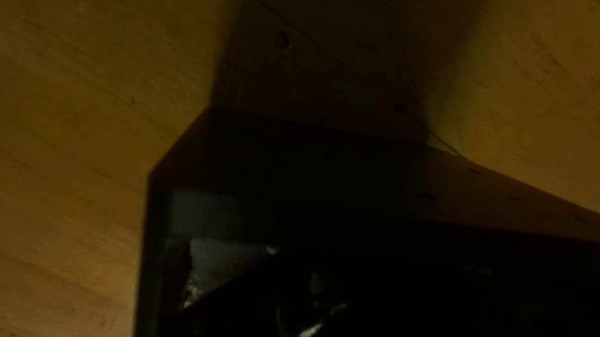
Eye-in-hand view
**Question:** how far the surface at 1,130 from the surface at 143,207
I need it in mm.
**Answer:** Roughly 79 millimeters.

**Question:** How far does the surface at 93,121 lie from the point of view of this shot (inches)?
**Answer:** Somewhere near 7.5 inches.

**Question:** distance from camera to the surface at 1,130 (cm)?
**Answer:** 18.5 centimeters, roughly.

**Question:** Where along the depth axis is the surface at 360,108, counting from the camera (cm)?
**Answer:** Estimated at 20.8 centimeters.

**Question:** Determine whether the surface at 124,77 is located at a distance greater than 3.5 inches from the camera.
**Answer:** Yes.

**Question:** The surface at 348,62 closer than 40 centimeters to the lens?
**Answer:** Yes.

